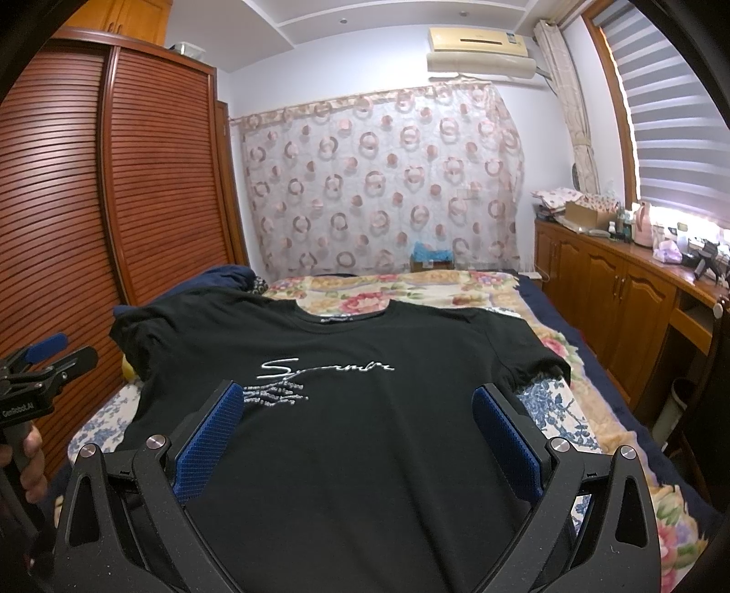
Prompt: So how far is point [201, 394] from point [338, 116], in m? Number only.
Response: 2.21

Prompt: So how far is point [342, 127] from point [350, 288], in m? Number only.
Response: 1.36

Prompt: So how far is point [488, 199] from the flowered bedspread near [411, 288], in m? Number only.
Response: 1.14

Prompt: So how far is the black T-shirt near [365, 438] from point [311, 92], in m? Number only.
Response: 2.45

